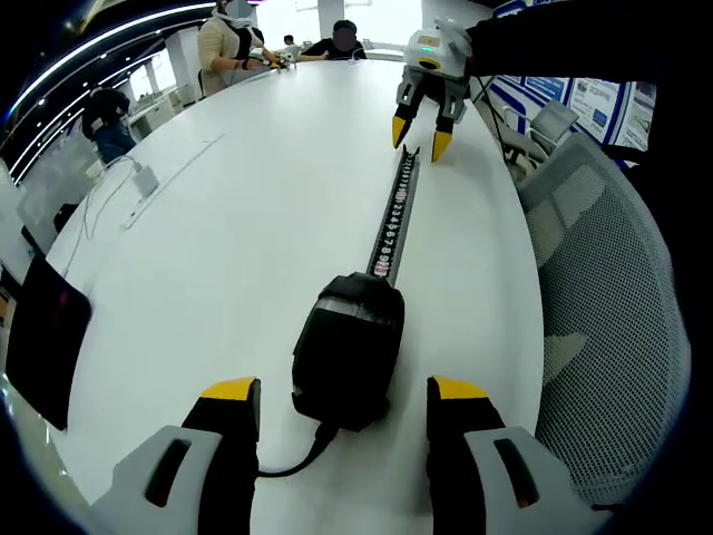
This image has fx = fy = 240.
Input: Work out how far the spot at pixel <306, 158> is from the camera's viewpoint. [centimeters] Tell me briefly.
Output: 32.2 centimeters or so.
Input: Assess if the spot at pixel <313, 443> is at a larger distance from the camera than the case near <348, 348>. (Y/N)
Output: Y
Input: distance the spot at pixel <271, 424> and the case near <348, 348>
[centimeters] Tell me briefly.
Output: 11.0 centimeters or so.
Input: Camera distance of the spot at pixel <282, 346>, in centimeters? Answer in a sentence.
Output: Its depth is about 17.4 centimeters.
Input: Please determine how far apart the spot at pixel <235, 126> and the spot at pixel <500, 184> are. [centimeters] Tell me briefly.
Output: ~56.6 centimeters
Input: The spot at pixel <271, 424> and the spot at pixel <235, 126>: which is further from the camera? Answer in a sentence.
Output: My answer is the spot at pixel <235, 126>.
